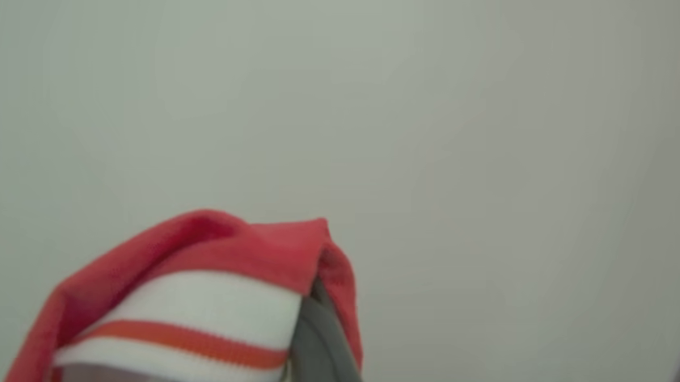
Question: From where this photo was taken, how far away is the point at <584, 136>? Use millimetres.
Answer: 730 mm

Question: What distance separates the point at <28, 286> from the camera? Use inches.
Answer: 17.8 in

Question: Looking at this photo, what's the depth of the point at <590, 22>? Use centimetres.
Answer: 70.2 cm

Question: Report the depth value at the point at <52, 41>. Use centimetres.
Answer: 42.8 cm

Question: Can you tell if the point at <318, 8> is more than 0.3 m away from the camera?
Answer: yes

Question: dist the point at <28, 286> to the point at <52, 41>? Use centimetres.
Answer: 31.4 cm

